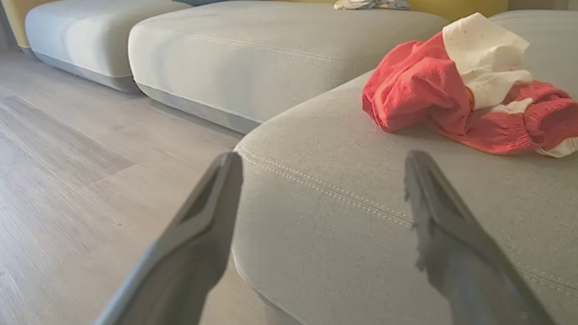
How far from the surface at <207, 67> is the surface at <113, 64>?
Approx. 0.68 m

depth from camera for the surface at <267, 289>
Approx. 0.64 m

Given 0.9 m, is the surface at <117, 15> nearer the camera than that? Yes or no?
No

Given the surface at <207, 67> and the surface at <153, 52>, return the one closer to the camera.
The surface at <207, 67>

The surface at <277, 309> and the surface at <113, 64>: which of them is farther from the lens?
The surface at <113, 64>

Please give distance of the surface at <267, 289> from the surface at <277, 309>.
Approx. 0.04 m

